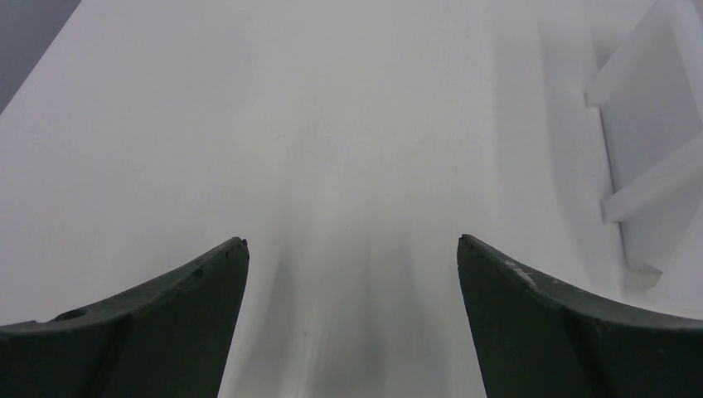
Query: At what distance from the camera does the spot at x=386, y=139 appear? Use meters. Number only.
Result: 0.23
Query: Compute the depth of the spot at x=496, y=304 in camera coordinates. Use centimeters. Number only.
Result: 11
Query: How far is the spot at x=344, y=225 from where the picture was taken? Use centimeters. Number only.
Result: 21
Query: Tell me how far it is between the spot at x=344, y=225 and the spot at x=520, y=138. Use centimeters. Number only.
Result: 13
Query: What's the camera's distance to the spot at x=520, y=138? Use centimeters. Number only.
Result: 23
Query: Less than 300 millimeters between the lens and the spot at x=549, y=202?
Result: Yep.
